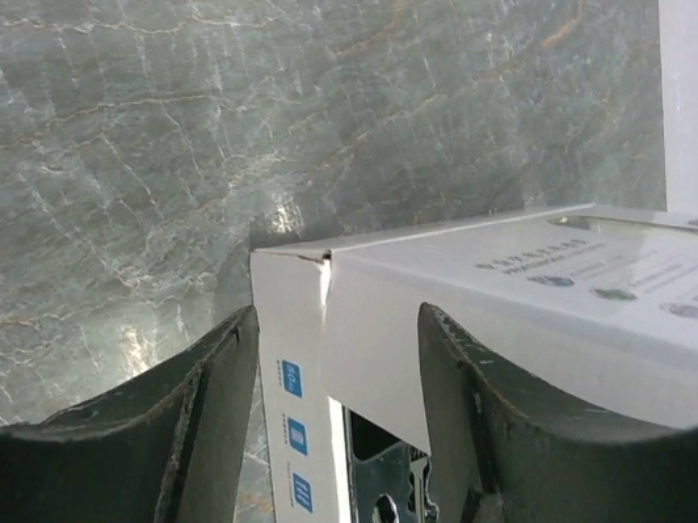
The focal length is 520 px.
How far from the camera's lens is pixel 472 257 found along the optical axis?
21.2 centimetres

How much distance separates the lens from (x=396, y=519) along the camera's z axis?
0.26m

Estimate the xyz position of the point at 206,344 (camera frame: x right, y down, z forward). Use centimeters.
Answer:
(-3.1, 1.8, 11.2)

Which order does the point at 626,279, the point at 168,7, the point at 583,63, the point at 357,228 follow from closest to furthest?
the point at 626,279 → the point at 168,7 → the point at 357,228 → the point at 583,63

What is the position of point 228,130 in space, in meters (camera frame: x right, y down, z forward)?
(-0.058, -0.064, 0.247)

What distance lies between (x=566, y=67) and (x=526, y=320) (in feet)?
1.31

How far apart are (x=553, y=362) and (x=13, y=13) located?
222 mm

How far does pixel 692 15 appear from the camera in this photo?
2.031 feet

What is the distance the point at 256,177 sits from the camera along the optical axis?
0.26 m

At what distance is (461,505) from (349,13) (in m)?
0.27

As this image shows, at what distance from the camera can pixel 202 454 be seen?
89 mm

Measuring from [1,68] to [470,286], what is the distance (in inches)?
7.32

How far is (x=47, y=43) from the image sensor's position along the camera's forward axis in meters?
0.20

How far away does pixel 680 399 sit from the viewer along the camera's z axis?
4.70 inches

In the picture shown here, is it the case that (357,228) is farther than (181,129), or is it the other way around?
(357,228)

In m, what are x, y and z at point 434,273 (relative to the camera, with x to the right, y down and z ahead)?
(0.031, 0.004, 0.186)

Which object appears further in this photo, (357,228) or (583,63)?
(583,63)

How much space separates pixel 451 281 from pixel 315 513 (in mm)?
142

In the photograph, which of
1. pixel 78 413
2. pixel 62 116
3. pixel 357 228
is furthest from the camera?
pixel 357 228

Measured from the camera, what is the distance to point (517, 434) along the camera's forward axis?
0.220 ft

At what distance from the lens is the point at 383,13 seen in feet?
1.02

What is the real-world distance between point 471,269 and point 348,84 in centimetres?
15.6

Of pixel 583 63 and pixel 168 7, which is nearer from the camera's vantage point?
pixel 168 7
